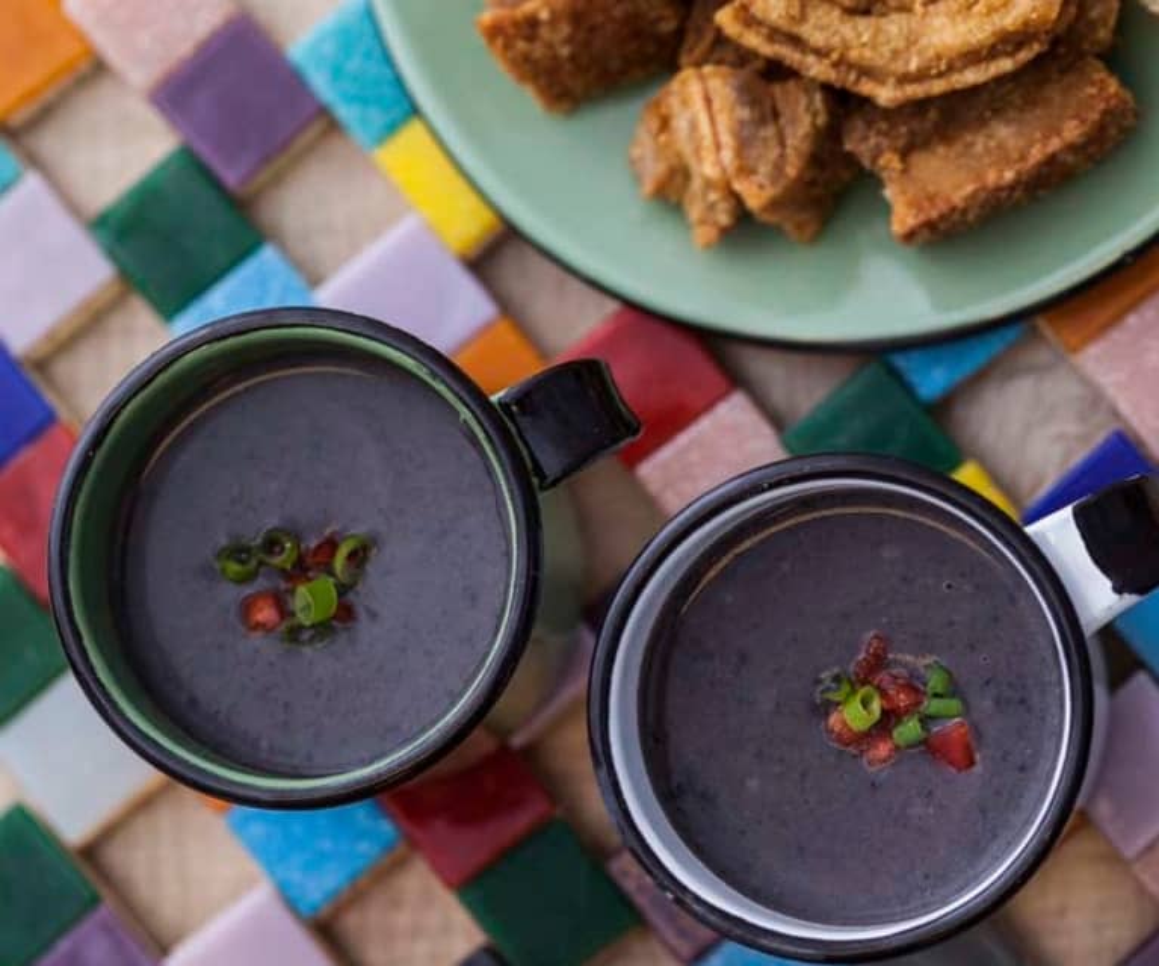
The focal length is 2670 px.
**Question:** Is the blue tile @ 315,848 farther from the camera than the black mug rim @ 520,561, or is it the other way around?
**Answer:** The blue tile.

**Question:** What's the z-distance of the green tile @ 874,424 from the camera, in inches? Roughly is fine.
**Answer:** 19 in.

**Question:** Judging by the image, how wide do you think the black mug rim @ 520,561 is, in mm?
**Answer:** 80 mm.

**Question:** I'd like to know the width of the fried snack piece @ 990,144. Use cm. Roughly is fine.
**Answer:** 2 cm.

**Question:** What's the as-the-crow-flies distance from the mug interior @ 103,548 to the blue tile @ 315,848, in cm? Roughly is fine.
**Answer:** 8 cm.

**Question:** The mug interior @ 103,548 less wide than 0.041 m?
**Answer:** Nope.

